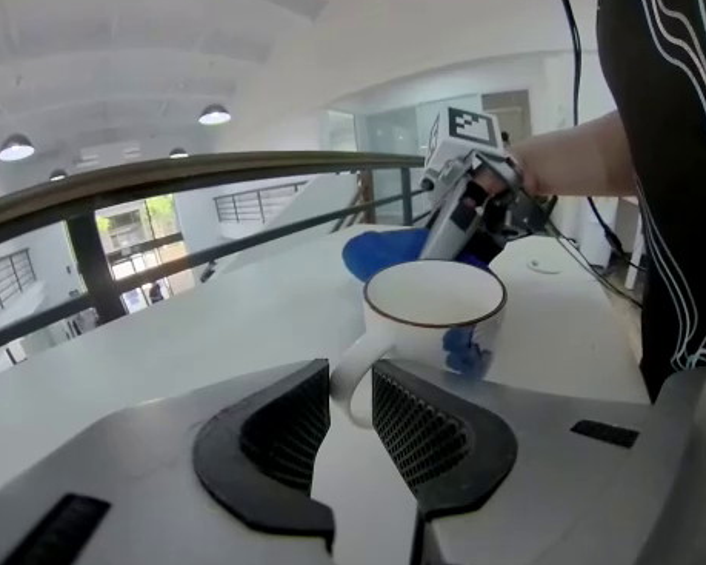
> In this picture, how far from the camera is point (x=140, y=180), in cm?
Roughly 33.6cm.
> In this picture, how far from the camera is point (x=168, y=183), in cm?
Roughly 38.7cm.
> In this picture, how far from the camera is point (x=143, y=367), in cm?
Roughly 20.9cm.
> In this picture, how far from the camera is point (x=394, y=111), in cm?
Roughly 400.5cm.
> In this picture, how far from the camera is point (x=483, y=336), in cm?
Roughly 10.0cm.
